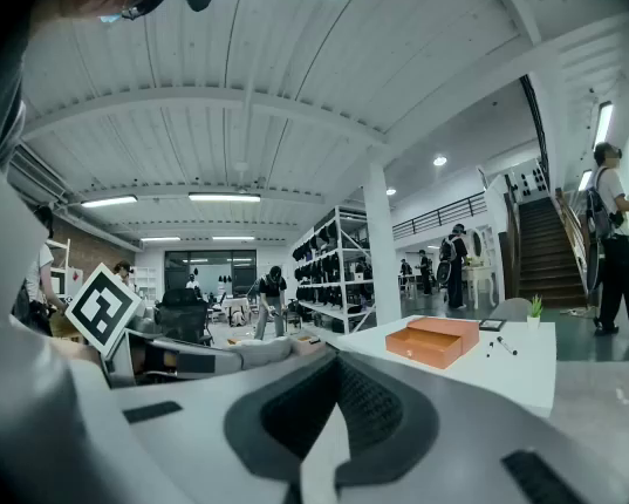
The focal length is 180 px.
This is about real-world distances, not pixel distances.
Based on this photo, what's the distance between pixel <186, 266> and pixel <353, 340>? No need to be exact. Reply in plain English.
Estimated: 6.2 m.
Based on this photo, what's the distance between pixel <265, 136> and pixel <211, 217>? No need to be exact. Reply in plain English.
Estimated: 3.3 m.
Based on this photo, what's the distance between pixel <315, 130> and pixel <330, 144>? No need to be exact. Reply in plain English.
Estimated: 0.3 m.
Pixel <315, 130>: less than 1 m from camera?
No
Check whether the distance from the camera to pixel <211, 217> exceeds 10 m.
No
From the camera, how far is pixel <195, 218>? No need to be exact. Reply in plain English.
The camera is 4.5 m from pixel <195, 218>.
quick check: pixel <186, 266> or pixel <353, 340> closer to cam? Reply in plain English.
Pixel <353, 340> is closest.
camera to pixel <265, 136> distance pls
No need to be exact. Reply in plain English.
Close to 2.1 m.
